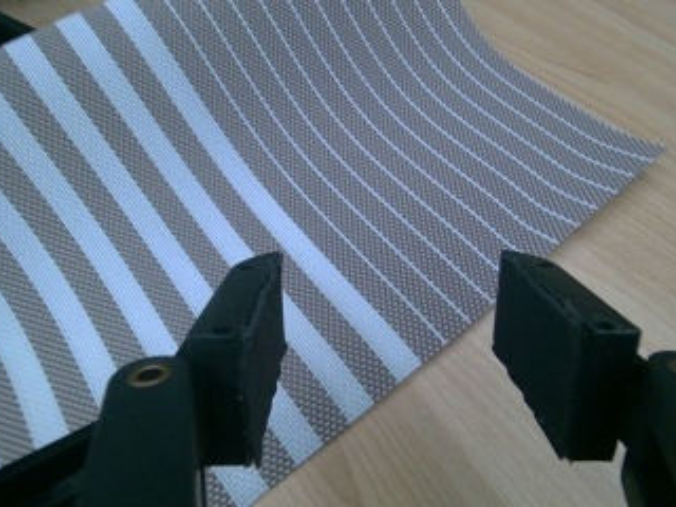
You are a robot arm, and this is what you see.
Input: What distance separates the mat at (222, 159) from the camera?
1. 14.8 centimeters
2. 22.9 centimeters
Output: 2.
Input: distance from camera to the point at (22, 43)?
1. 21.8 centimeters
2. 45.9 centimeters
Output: 1.
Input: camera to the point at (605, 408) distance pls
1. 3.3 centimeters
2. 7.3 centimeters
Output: 2.
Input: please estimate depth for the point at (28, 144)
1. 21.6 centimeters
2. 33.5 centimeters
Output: 1.
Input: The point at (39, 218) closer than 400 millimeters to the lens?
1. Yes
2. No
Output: 1.
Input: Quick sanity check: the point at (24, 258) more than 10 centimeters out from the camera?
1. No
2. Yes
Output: 2.
